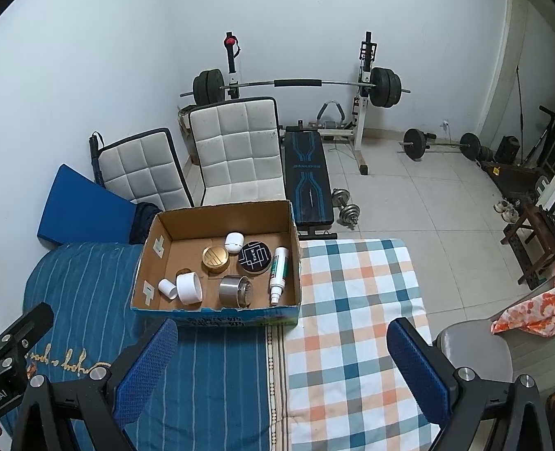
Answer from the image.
Locate the checked orange-and-blue blanket with one point. Write "none" for anything that's not in the picture.

(357,337)

So how far is the point at (404,82) from the point at (257,430) (cm)?

247.2

Verify: the point at (151,289) has smaller depth from the camera than the point at (445,281).

Yes.

